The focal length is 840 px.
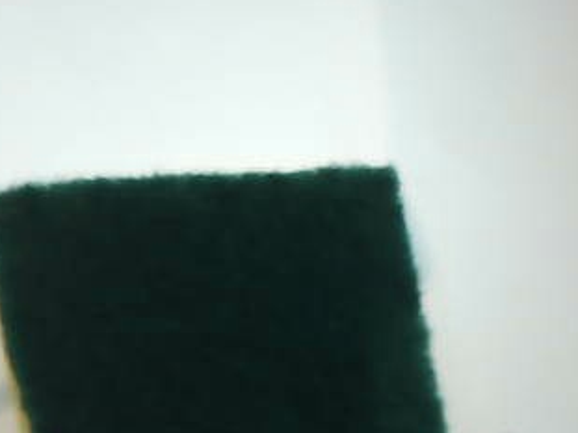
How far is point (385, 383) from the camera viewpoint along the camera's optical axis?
141 millimetres

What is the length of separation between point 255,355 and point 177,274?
18mm

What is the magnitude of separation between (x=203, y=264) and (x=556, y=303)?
9.2 cm

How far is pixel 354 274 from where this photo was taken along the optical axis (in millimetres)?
145

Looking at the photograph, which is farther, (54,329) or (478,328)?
(478,328)

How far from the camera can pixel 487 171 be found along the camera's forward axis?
19.5cm

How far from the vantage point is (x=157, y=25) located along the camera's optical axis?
0.599 ft

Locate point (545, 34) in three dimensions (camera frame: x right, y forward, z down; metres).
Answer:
(0.066, 0.214, -0.047)

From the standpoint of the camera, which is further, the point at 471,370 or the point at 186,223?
the point at 471,370

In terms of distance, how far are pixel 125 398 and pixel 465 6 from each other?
0.131 meters

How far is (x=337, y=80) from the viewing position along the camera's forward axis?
0.191 meters

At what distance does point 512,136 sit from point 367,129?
3.8 cm

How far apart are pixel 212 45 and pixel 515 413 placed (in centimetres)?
10.2

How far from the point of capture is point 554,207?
0.649 feet

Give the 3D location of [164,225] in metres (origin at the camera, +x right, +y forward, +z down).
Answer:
(-0.020, 0.138, 0.002)

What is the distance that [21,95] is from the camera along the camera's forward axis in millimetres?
169

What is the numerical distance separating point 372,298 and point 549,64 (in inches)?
3.90

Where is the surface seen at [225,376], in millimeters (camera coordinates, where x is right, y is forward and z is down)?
(-10, 134, 25)

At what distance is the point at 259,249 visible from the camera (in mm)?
142

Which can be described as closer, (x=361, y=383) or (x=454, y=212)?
(x=361, y=383)

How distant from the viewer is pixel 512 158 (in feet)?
0.651
